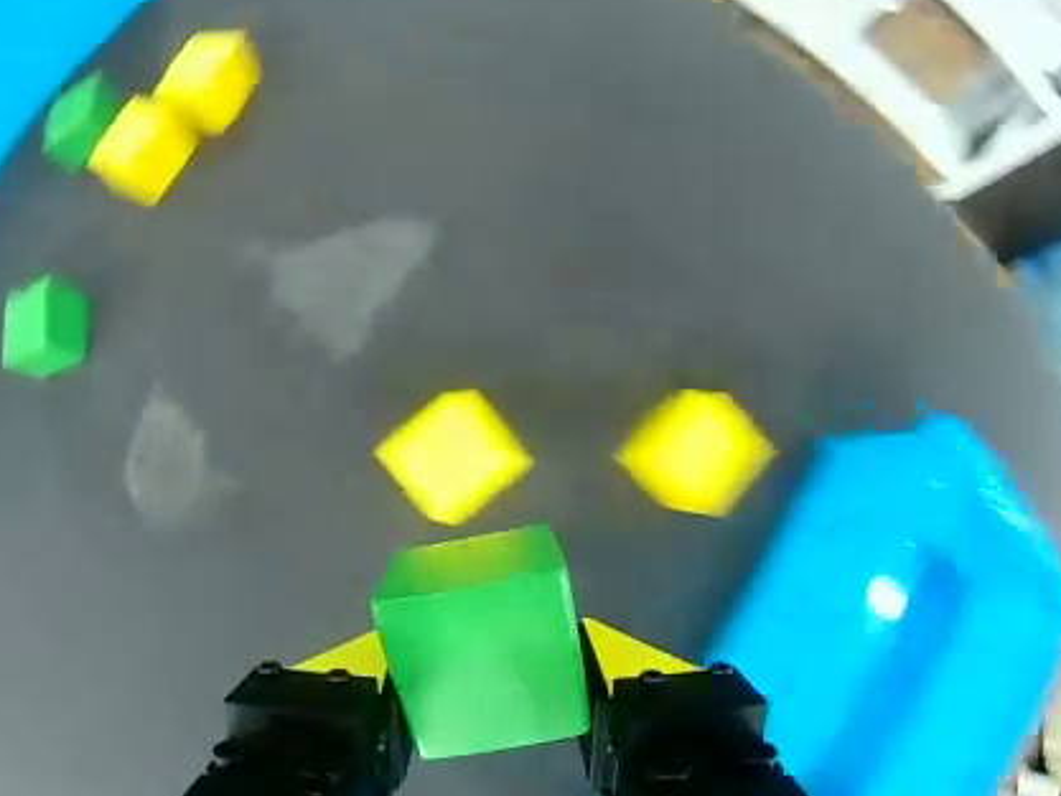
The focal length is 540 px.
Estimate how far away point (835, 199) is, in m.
0.207
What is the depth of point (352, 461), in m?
0.186
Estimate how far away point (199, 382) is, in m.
0.183
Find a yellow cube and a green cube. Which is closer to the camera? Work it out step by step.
Yellow cube: at (456, 456), depth ≈ 16.0 cm
Green cube: at (474, 614), depth ≈ 8.8 cm
Comparison: 8.8 < 16.0
Closer to the camera: green cube
